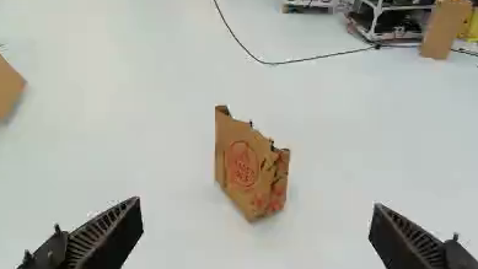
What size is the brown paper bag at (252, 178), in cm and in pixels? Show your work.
Actual span ~ 36.7 cm
Endpoints: (252, 127), (252, 220)
Apparent span = 220 - 127 = 93 px
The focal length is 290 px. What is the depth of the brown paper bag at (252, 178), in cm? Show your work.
Distance from the camera = focal length * actual span / apparent span = 290 * 36.7 / 93 = 114.4 cm
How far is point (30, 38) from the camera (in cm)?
254.7
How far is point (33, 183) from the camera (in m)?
1.322
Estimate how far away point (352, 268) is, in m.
1.052
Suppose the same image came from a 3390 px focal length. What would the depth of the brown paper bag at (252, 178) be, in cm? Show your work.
Distance from the camera = focal length * actual span / apparent span = 3390 * 36.7 / 93 = 1337.8 cm
